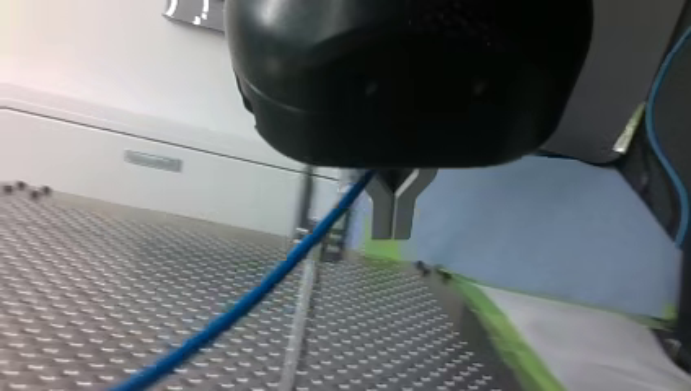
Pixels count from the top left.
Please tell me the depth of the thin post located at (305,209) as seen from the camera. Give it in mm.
271
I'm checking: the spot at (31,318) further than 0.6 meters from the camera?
no
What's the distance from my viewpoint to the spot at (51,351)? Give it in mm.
315
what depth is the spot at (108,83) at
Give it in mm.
1301
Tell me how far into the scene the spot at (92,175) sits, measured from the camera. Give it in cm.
107.3
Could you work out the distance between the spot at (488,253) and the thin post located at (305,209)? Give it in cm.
72.1
